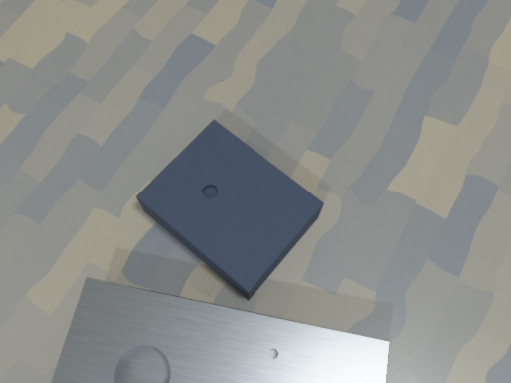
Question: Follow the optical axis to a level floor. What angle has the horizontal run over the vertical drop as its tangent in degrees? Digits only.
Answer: 22

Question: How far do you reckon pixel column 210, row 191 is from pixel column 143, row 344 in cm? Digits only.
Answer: 8

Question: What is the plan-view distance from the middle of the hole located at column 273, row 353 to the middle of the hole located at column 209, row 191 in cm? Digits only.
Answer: 8

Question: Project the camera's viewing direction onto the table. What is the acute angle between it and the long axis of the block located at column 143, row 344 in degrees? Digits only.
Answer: 80

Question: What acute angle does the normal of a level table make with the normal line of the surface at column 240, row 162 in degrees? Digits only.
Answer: 0

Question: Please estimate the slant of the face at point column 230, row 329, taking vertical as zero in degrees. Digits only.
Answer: 90

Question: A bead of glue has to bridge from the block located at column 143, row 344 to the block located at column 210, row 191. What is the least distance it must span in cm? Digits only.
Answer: 1

